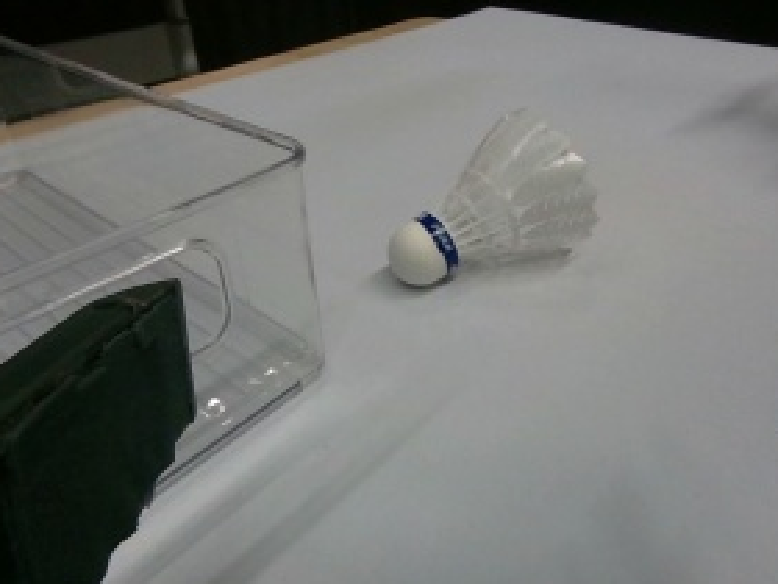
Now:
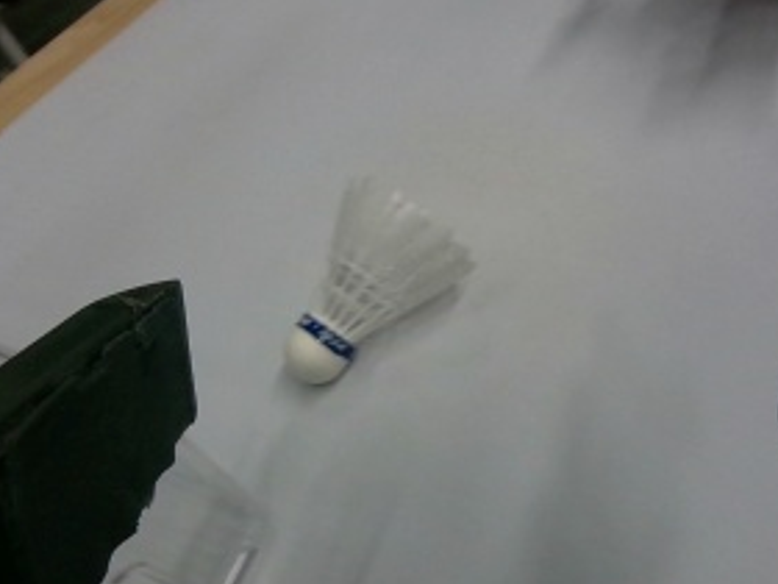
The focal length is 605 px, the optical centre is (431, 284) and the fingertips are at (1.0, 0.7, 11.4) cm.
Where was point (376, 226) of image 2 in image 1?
[517, 145]
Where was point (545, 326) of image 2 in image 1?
[652, 302]
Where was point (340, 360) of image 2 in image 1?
[443, 264]
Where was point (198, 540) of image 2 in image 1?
[247, 367]
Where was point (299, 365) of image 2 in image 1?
[402, 253]
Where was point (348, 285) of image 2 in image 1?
[474, 192]
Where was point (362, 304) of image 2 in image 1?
[481, 213]
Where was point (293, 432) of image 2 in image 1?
[372, 316]
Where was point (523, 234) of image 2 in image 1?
[643, 234]
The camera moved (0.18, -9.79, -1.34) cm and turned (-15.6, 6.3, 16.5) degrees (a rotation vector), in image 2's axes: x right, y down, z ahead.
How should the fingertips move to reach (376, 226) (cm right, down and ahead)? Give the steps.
In image 1: (517, 145)
Lens distortion: small
Corrected for the turn = (517, 145) rotated by (15.6, -6.3, -16.5) degrees = (383, -53)
Parallax in y = -53 - 226 = -279 px
Pixels from centre = -53 - 284 = -337 px
Depth = (focal length * move down - pixels from centre * move ahead) / parallax = (605 * (-9.79) - (-337) * (-1.34)) / (-279) = (-5922.95 - 451.58) / (-279) = -6374.53 / (-279) = 22.8 cm
Right of the camera = (x - centre x) * depth / focal length = (376 - 431) * 22.8 / 605 = -2.1 cm
Down from the camera = (y - centre y) * depth / focal length = (226 - 284) * 22.8 / 605 = -2.2 cm
From the fingertips = (right, down, depth) - fingertips = (-2.1, -2.2, 22.8) - (1.0, 0.7, 11.4) = (-3.1, -2.9, 11.4) cm
Is that point where the fingertips would close? no
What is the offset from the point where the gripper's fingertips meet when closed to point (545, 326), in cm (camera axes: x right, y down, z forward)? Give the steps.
In image 1: (652, 302)
Lens distortion: small
Corrected for the turn = (652, 302) rotated by (15.6, -6.3, -16.5) degrees = (560, 83)
Parallax in y = 83 - 326 = -243 px
Pixels from centre = 83 - 284 = -201 px
Depth = (focal length * move down - pixels from centre * move ahead) / parallax = (605 * (-9.79) - (-201) * (-1.34)) / (-243) = (-5922.95 - 269.34) / (-243) = -6192.29 / (-243) = 25.5 cm
Right of the camera = (x - centre x) * depth / focal length = (545 - 431) * 25.5 / 605 = 4.8 cm
Down from the camera = (y - centre y) * depth / focal length = (326 - 284) * 25.5 / 605 = 1.8 cm
From the fingertips = (right, down, depth) - fingertips = (4.8, 1.8, 25.5) - (1.0, 0.7, 11.4) = (3.8, 1.1, 14.1) cm
Is that point where the fingertips would close? no
